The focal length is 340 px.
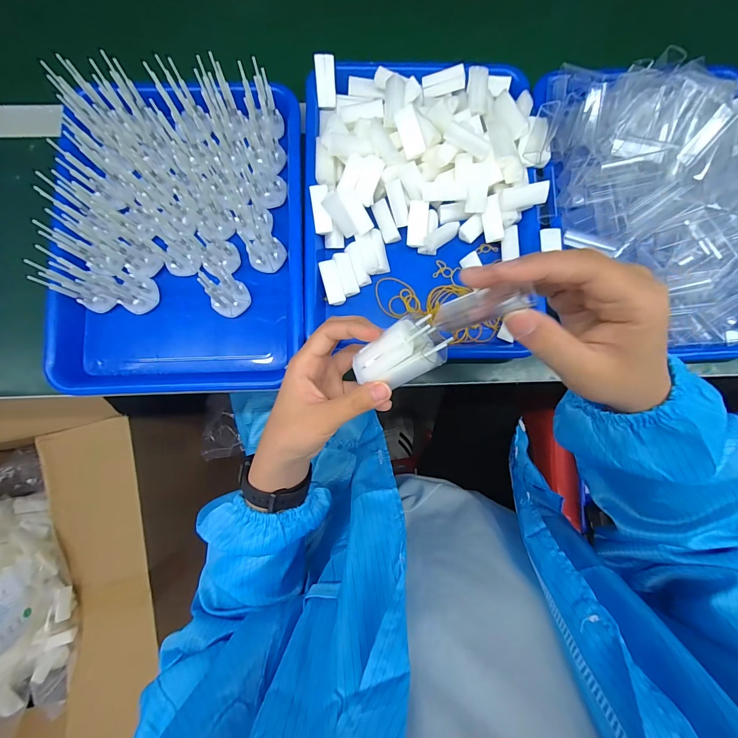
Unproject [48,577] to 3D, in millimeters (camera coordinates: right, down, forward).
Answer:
(-491, 320, 528)

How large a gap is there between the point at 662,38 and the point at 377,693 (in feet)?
6.05

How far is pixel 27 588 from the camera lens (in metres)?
0.51

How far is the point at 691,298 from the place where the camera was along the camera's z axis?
352 millimetres

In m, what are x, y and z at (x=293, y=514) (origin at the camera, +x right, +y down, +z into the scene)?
(-0.066, 0.127, 0.300)

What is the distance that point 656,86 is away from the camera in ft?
1.14

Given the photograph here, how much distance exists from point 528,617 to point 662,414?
0.512 ft

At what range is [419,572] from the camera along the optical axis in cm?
28.6

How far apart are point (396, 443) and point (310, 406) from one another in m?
0.58

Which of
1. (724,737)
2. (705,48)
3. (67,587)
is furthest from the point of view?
(705,48)

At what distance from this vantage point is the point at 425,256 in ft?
1.25

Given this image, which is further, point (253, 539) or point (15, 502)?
point (15, 502)

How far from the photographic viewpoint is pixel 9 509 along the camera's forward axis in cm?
57.5

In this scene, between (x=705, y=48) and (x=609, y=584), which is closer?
(x=609, y=584)

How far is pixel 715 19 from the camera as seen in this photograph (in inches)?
40.54

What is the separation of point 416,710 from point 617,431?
0.20 metres

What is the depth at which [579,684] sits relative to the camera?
0.609ft

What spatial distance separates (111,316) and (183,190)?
152mm

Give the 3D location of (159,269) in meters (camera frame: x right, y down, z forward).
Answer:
(-0.223, -0.105, 0.366)

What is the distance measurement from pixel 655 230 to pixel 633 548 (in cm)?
30.4

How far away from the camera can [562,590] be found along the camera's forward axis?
23.2 cm

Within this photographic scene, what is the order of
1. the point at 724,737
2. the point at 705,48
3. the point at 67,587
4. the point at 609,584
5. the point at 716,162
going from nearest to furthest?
the point at 724,737 < the point at 609,584 < the point at 716,162 < the point at 67,587 < the point at 705,48

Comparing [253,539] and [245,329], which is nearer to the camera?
[253,539]
